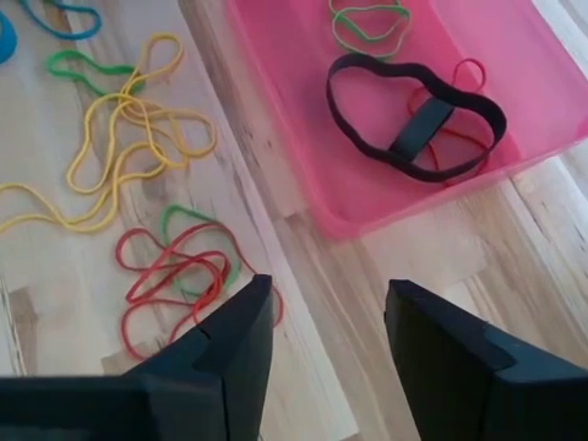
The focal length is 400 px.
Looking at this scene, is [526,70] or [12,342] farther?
[526,70]

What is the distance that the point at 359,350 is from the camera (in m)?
0.251

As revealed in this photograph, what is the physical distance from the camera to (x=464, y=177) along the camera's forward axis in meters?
0.289

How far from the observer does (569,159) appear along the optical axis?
297mm

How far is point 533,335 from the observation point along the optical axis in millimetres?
257

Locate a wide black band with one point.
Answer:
(412, 110)

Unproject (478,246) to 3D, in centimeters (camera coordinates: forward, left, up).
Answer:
(27.4, -12.8, -1.8)

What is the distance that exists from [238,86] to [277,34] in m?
0.058

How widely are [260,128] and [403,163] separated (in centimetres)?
10.7

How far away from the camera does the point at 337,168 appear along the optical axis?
287 millimetres

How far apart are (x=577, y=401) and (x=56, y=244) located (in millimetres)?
291

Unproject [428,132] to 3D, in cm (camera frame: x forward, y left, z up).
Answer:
(28.5, -9.7, 6.3)

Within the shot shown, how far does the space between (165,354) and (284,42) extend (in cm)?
30.3

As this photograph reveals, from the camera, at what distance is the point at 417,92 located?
308 mm

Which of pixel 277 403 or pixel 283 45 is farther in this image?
pixel 283 45

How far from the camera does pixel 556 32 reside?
13.11 inches

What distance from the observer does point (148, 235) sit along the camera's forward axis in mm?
268
